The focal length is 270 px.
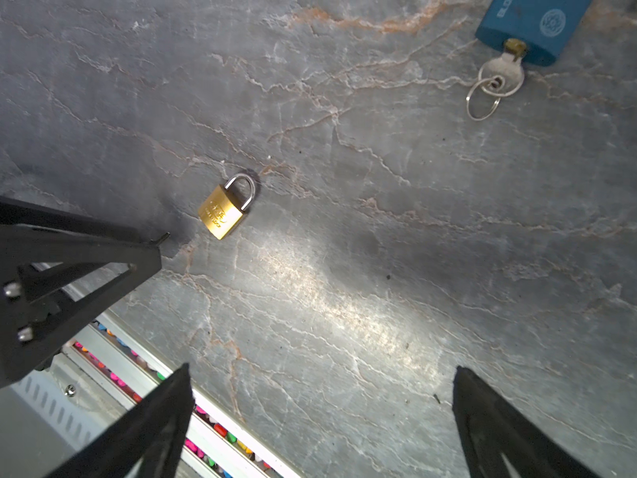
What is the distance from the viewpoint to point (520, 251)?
13.9cm

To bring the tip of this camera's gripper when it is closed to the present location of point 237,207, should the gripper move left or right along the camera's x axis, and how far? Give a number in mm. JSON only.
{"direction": "left", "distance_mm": 52}

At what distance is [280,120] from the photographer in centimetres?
16.5

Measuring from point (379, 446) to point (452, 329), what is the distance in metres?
0.09

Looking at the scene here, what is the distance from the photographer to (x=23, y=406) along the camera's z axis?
0.863ft

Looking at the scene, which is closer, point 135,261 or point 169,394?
point 169,394

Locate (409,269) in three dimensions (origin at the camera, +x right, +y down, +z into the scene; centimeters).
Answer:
(5.3, 1.6, 15.6)

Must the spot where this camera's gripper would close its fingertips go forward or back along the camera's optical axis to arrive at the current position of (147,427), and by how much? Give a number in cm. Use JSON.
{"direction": "back", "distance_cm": 1.8}

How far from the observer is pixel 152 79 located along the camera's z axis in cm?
18.7

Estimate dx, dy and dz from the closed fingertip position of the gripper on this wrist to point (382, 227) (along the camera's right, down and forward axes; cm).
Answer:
(3.8, -5.4, 6.1)

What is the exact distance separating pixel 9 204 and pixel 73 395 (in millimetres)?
176

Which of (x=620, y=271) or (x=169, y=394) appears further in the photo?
(x=620, y=271)

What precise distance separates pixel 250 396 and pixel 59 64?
0.28 m

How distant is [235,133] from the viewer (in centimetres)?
17.5

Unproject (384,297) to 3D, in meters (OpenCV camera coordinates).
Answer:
(0.040, 0.032, 0.161)

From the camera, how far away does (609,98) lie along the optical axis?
0.12m

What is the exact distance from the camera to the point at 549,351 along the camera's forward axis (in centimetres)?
14.2

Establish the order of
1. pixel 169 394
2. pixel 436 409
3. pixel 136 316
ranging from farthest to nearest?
pixel 136 316, pixel 436 409, pixel 169 394

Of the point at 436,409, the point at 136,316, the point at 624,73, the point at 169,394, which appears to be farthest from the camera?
the point at 136,316

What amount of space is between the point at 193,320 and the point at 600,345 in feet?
0.80

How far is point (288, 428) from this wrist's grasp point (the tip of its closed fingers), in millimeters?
122

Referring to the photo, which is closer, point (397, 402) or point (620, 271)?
point (620, 271)

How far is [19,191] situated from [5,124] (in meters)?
0.05

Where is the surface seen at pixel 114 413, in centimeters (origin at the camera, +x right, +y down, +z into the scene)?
(-17.2, 13.7, 23.2)

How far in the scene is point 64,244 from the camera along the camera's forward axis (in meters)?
0.13

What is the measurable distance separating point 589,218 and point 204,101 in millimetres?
228

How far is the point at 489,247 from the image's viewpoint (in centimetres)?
14.3
